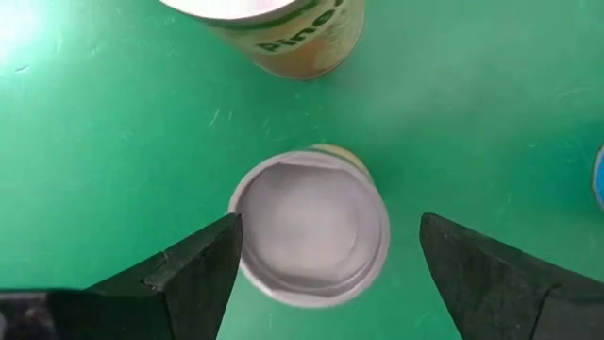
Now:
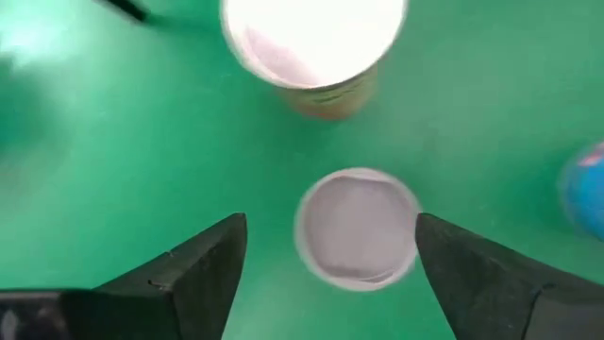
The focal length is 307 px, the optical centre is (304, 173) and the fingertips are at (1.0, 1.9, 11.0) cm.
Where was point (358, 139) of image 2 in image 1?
[340, 104]
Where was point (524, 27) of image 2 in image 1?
out of view
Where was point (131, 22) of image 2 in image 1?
out of view
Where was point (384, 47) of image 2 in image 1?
out of view
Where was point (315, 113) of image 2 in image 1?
[276, 68]
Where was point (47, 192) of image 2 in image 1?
out of view
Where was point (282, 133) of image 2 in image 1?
[244, 97]
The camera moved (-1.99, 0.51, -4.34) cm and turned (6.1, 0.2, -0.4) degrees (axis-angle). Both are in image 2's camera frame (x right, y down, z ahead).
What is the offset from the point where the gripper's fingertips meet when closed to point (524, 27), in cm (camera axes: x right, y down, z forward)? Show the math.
In image 1: out of view, so can't triangulate
Depth ≈ 19.2 cm
Right of the camera ≈ 14.0 cm
Down from the camera ≈ -9.2 cm
Offset = (right, down, depth) - fingertips = (14.0, -9.2, 19.2) - (1.0, 1.9, 11.0) = (13.0, -11.1, 8.2) cm
If I closed now, would that point be between the fingertips? no
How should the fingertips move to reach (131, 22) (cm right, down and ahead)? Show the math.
In image 1: out of view, so can't triangulate
Depth ≈ 22.4 cm
Right of the camera ≈ -12.8 cm
Down from the camera ≈ -11.2 cm
Offset = (right, down, depth) - fingertips = (-12.8, -11.2, 22.4) - (1.0, 1.9, 11.0) = (-13.8, -13.1, 11.4) cm
If I closed now, would that point be between the fingertips? no
